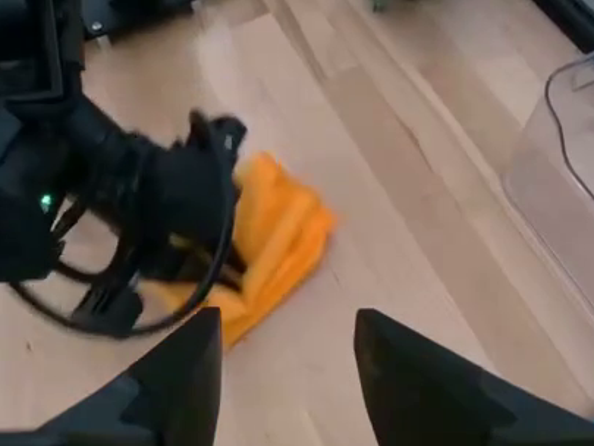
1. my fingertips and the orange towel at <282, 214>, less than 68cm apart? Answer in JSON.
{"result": true}
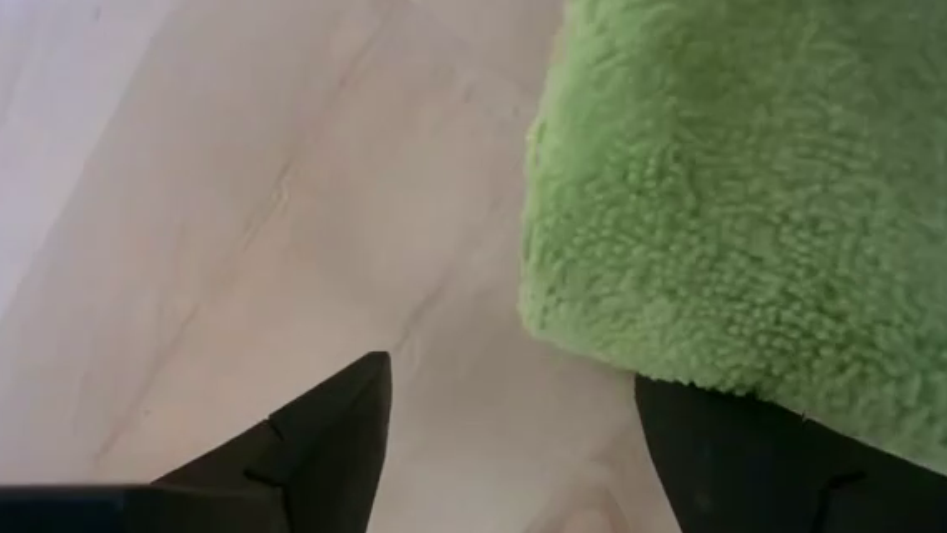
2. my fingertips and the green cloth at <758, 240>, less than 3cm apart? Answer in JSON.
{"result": false}
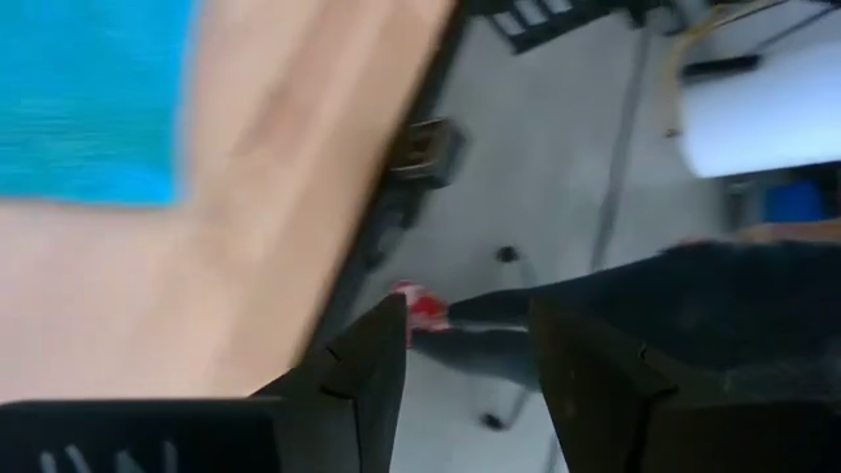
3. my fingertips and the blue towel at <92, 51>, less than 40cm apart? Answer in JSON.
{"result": true}
